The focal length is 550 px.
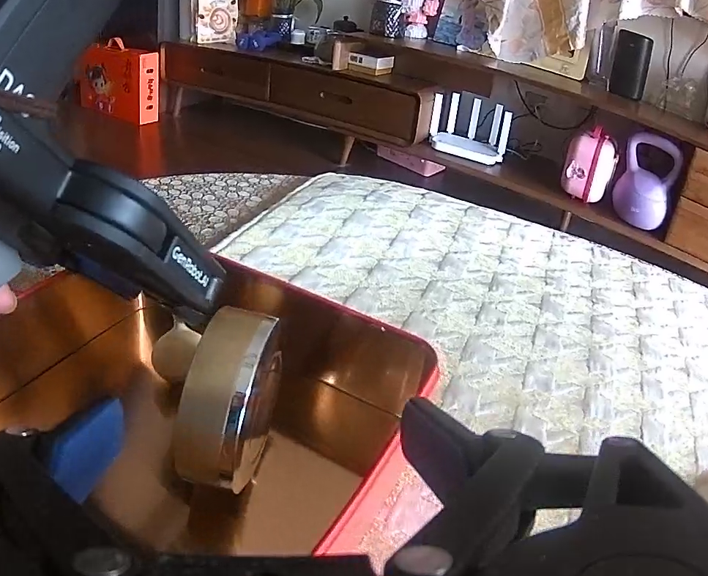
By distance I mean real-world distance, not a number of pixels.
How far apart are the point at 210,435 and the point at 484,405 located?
0.586 feet

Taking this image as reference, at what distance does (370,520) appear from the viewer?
216 mm

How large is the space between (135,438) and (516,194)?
1.742 meters

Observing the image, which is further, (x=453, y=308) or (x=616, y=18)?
(x=616, y=18)

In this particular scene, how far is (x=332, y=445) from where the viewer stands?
259 mm

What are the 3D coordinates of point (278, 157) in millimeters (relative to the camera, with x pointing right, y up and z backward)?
(-261, 460, -1885)

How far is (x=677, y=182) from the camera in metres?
1.352

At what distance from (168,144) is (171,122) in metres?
0.255

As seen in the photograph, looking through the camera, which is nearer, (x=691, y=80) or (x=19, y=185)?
(x=19, y=185)

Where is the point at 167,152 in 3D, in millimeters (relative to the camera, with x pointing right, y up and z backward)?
(-665, 491, -1850)

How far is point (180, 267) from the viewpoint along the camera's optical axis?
17.2cm

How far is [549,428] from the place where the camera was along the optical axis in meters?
0.299

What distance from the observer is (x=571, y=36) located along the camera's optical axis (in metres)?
1.470

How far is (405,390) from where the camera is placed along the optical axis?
25.8 centimetres

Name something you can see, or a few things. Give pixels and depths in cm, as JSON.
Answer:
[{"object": "round gold-and-chrome disc", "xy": [228, 400], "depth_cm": 18.3}]

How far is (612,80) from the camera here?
151.6 centimetres

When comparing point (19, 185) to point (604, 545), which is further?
point (19, 185)

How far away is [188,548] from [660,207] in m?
1.545
